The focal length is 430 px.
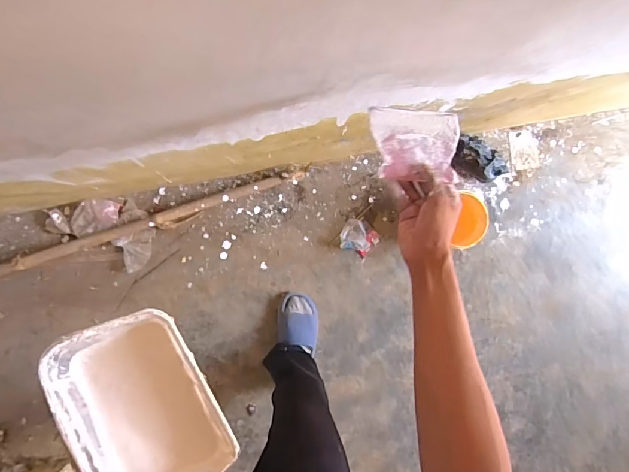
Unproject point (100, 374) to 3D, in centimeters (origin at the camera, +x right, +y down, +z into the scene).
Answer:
(-20.8, 13.4, 41.6)

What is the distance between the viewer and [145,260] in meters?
1.276

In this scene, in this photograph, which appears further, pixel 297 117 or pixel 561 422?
pixel 561 422

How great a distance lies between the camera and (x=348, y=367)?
1.359 metres

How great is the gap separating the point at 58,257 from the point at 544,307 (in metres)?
1.506

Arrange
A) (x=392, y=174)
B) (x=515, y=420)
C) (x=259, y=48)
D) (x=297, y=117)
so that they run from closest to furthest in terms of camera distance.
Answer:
(x=259, y=48)
(x=392, y=174)
(x=297, y=117)
(x=515, y=420)

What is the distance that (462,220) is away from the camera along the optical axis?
128.7cm

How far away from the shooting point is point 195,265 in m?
1.297

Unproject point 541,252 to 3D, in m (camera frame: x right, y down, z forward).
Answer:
(0.739, 0.054, 1.394)

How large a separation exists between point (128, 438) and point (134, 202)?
38.04 inches

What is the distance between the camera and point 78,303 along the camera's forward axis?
125.6 centimetres

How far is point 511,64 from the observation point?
26.17 inches

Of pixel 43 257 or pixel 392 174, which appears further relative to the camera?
pixel 43 257

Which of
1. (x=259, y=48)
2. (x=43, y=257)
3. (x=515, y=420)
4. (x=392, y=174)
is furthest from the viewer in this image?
(x=515, y=420)

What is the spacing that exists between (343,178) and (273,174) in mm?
217

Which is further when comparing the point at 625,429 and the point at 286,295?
the point at 625,429

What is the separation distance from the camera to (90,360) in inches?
16.26

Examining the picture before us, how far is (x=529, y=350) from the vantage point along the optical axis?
4.650 feet

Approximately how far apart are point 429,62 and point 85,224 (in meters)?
1.071

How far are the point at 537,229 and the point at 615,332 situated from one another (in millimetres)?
449

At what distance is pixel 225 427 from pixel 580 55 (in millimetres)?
746

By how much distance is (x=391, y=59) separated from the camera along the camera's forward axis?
0.524 m

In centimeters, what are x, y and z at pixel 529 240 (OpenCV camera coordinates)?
(69.9, 1.5, 138.8)
